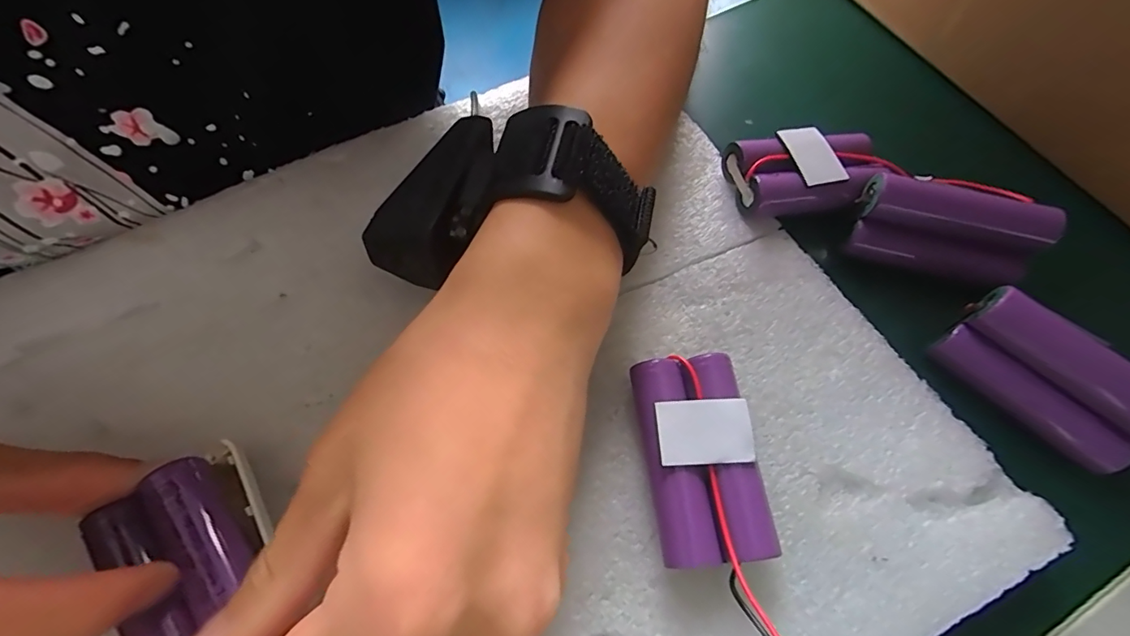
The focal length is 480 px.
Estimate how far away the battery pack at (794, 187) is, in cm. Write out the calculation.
Opposite edges: (736, 192), (900, 170)
Real size ≈ 7.2 cm
Size in the image = √((900 − 736)² + (192 − 170)²) = 165 px
Depth = focal length × real size ÷ size in the image = 480 × 7.2 ÷ 165 = 20.9 cm
